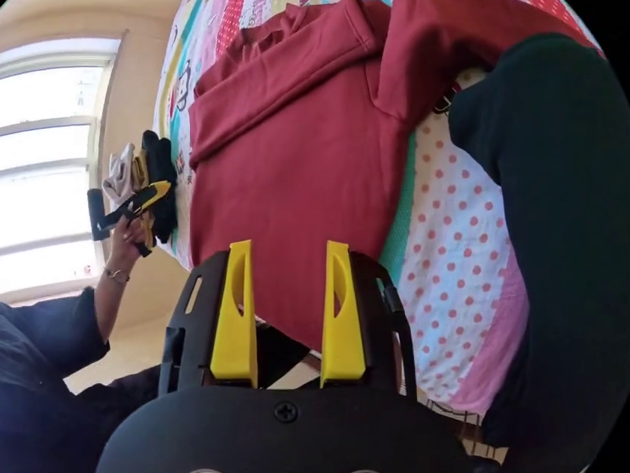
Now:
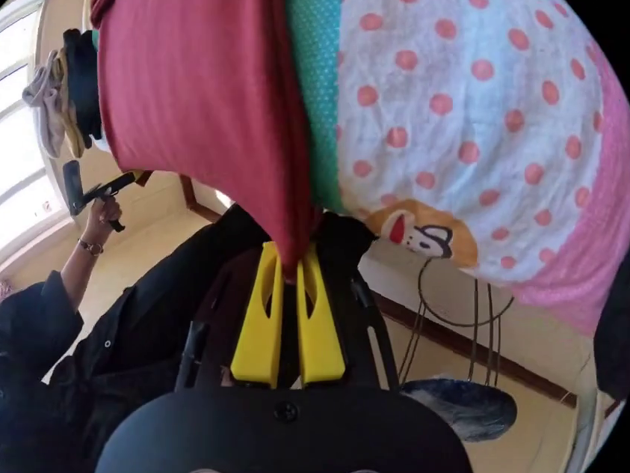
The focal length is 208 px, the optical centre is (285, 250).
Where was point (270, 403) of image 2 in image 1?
on the gripper
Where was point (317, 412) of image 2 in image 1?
on the gripper
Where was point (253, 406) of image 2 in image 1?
on the gripper
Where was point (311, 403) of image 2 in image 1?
on the gripper
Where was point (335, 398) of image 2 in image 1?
on the gripper
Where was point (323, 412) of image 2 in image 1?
on the gripper
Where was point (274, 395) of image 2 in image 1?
on the gripper
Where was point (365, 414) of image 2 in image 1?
on the gripper
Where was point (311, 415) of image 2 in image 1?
on the gripper
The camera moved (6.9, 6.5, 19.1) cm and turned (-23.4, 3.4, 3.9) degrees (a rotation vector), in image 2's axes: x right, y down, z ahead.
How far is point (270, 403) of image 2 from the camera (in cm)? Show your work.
Match in image 1: it moves with the camera, so can't triangulate
Depth ≈ 4.6 cm
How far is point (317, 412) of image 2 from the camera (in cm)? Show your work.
Match in image 1: it moves with the camera, so can't triangulate
Depth ≈ 4.4 cm
